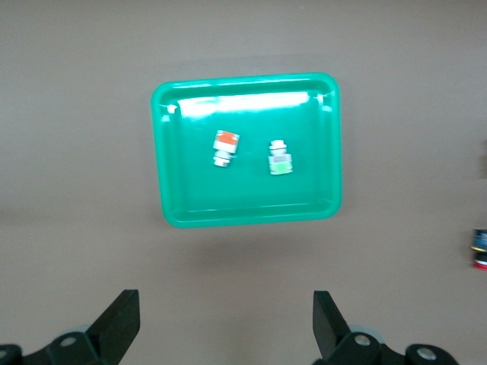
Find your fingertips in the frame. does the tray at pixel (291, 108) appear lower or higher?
Higher

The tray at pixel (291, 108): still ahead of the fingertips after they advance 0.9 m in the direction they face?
No

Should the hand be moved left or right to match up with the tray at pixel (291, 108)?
right

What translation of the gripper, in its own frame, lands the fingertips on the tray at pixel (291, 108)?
Right by 0.095 m / up by 0.172 m / forward by 0.400 m

